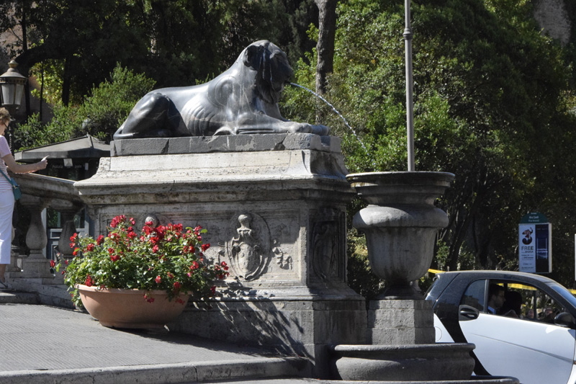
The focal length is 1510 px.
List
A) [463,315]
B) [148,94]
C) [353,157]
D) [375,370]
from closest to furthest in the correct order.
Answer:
[375,370] → [148,94] → [463,315] → [353,157]

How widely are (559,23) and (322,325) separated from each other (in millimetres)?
55749

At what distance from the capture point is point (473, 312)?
16662 millimetres

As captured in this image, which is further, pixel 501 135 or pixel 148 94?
pixel 501 135

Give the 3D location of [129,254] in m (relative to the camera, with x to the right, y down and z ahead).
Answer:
(-1.25, 0.49, 11.90)

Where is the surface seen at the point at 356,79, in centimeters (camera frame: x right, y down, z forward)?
(191, -316, 4254)

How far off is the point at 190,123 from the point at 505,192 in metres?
32.8

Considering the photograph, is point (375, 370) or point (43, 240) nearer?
point (375, 370)

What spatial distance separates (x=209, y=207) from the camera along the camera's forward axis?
12879mm

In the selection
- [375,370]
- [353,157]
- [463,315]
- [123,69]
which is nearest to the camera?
[375,370]

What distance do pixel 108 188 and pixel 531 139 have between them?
101 feet

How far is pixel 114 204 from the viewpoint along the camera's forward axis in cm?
1342

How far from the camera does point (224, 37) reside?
177 feet

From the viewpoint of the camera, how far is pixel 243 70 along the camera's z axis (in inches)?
530

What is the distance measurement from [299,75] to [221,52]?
524 cm

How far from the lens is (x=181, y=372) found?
10174mm

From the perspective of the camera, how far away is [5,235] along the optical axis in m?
13.6

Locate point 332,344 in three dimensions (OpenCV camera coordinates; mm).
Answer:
(360, 1235, 12297)

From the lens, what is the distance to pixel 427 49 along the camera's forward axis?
137 ft

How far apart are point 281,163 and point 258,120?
0.66 metres

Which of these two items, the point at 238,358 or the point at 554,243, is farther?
the point at 554,243

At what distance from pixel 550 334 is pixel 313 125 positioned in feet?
14.3

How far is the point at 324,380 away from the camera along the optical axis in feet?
37.3
